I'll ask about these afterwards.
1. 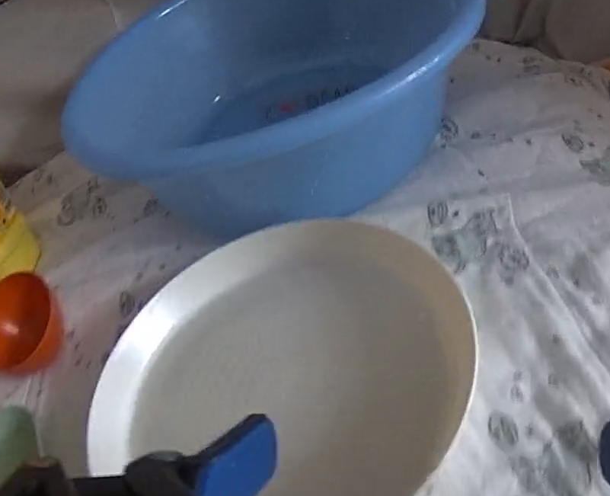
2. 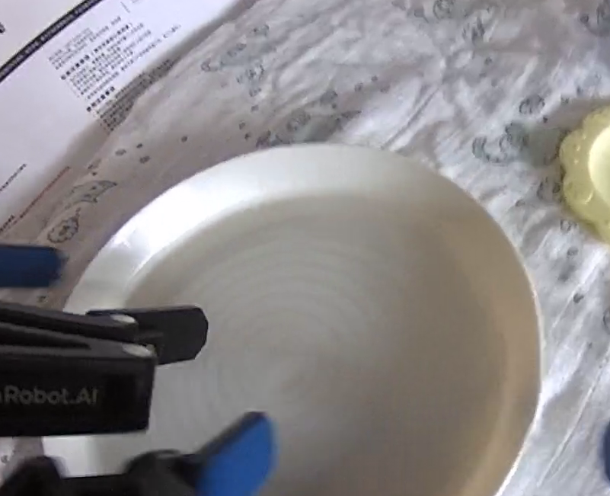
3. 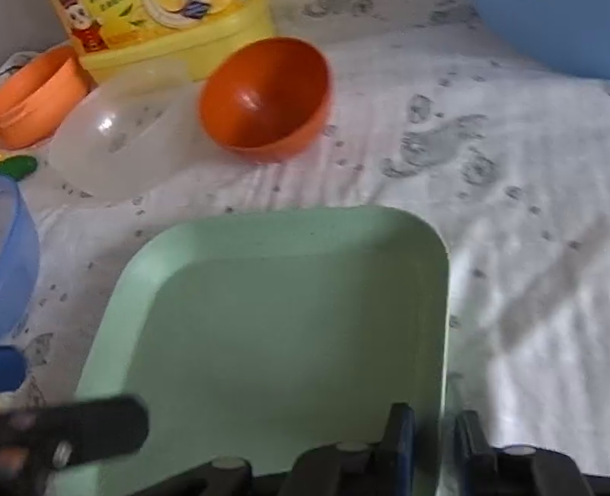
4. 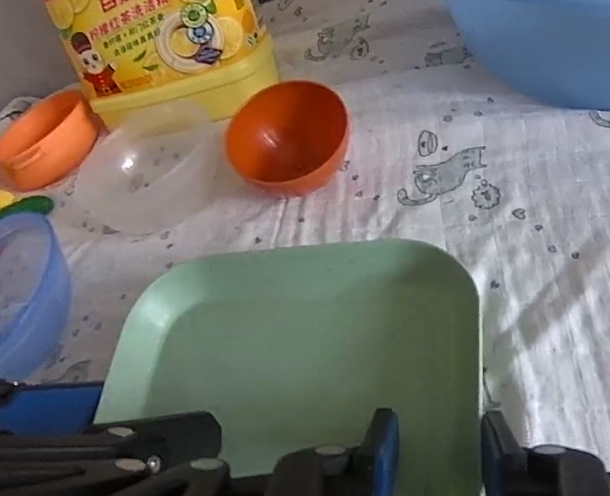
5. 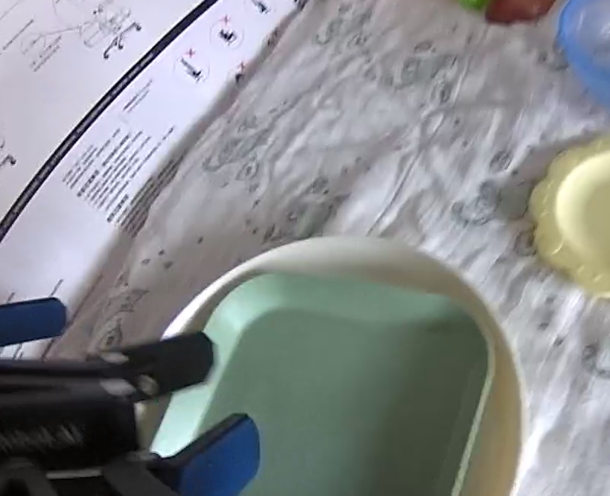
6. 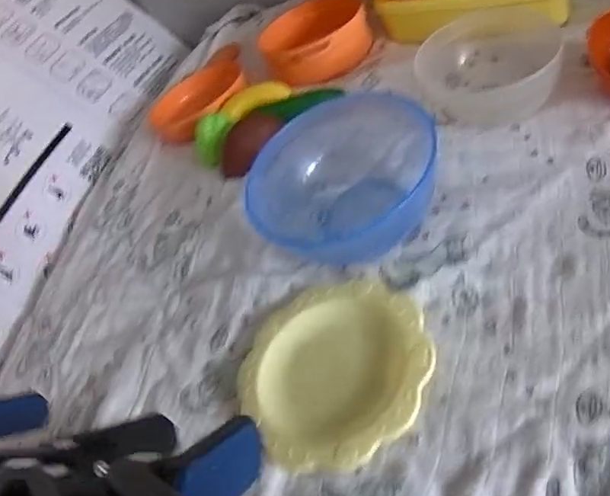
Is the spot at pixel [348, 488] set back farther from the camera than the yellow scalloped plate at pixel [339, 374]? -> no
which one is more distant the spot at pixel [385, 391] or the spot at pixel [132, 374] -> spot at pixel [132, 374]
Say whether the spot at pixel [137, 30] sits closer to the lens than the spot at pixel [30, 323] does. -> no
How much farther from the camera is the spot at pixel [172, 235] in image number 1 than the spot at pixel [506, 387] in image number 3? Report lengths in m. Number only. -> 0.202
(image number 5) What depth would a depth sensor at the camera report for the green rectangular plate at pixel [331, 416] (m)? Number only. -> 0.231
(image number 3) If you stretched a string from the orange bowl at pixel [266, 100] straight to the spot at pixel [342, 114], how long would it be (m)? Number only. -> 0.039
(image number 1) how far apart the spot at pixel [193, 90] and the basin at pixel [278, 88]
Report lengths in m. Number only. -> 0.069
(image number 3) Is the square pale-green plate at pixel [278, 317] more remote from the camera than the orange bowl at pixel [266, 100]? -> no
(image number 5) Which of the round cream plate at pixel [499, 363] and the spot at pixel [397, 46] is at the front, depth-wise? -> round cream plate at pixel [499, 363]
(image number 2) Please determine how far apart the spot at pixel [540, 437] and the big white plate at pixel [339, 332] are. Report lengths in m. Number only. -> 0.079
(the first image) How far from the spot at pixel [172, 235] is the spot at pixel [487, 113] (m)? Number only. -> 0.220
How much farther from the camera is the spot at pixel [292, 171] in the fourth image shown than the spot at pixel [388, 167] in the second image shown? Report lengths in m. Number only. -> 0.084
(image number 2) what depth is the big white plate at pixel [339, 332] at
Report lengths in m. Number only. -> 0.201
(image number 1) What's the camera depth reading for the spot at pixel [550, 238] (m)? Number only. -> 0.261
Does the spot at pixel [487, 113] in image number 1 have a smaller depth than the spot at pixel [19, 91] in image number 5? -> yes
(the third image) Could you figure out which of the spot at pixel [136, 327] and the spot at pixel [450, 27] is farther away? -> spot at pixel [450, 27]
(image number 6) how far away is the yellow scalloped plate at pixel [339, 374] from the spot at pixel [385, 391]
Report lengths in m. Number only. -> 0.027
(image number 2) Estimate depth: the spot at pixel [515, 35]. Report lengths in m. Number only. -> 0.286
